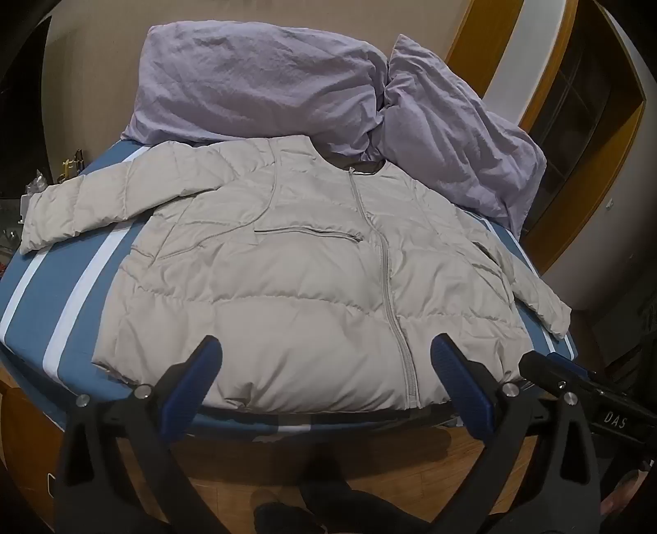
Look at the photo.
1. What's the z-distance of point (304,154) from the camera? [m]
0.478 m
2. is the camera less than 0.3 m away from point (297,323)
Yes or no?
yes
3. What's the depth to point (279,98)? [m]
0.431 m
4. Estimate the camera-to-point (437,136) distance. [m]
0.505 m
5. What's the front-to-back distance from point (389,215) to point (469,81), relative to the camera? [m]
0.094 m
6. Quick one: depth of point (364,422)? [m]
0.197 m
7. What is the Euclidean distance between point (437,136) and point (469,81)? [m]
0.274 m
